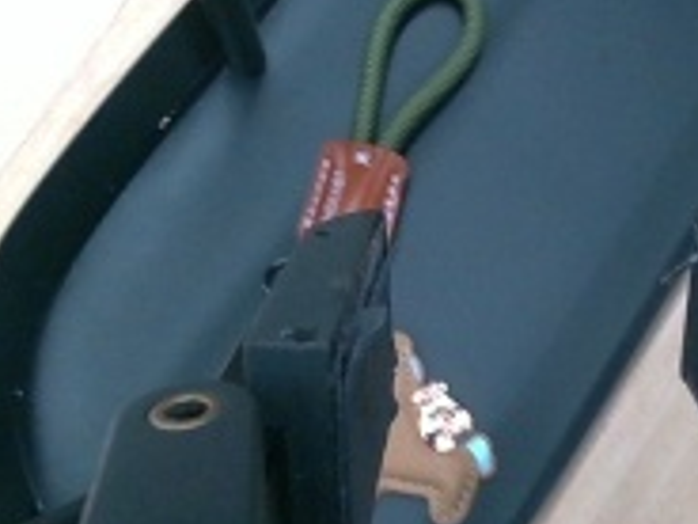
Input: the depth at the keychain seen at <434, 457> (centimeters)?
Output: About 22.3cm.
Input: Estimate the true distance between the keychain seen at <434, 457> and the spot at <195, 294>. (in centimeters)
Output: The distance is about 8.4cm.
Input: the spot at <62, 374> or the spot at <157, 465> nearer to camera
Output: The spot at <157, 465> is closest.
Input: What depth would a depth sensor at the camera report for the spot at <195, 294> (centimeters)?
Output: 25.0cm.
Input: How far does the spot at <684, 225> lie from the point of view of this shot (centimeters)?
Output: 24.0cm or so.
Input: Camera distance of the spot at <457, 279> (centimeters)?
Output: About 24.3cm.
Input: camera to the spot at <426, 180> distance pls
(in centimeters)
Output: That's 25.2cm.
